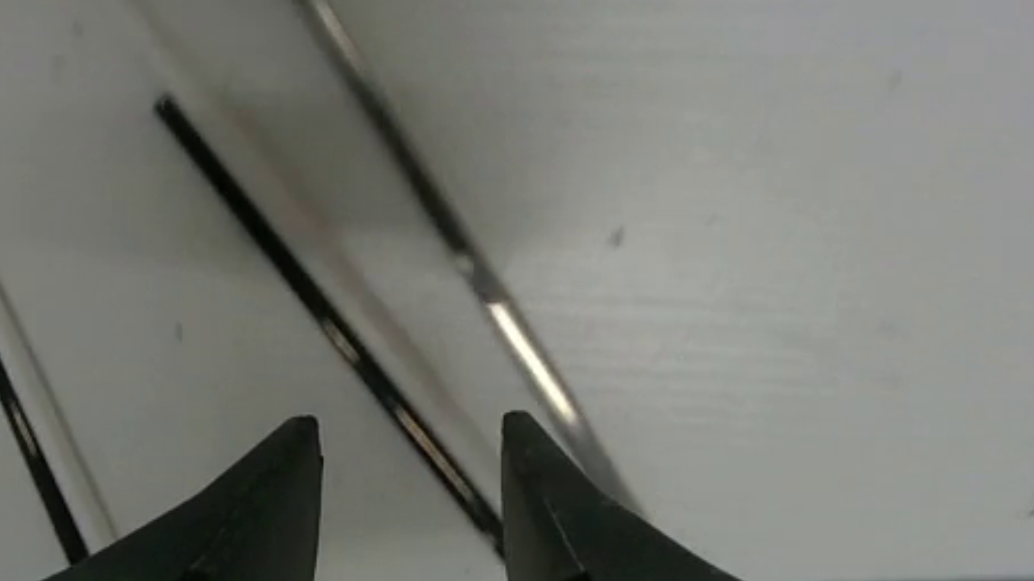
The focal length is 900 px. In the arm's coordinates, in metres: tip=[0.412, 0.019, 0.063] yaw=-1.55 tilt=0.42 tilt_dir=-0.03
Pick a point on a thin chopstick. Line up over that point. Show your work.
Thin chopstick: pixel (338, 331)
Spot straight below the gripper: (411, 334)
Error right in the image ≈ -0.015 m
Error up in the image ≈ 0.001 m
Image right, in the arm's axes = (cos(yaw), sin(yaw)) = (cos(-1.55), sin(-1.55)) = (0.021, -1.000)
Image up, in the arm's axes = (-sin(yaw), cos(yaw)) = (1.000, 0.021)
Move = error right × image right + error up × image up = -0.015 × (0.021, -1.000) + 0.001 × (1.000, 0.021) = (0.001, 0.015) m
New position = tip + move = (0.412, 0.019) + (0.001, 0.015) = (0.413, 0.034) m
Length of the move = √(0.001² + 0.015²) = 0.015 m
Lined up before the move (within 0.02 m)? 0.015 < 0.02, so yes
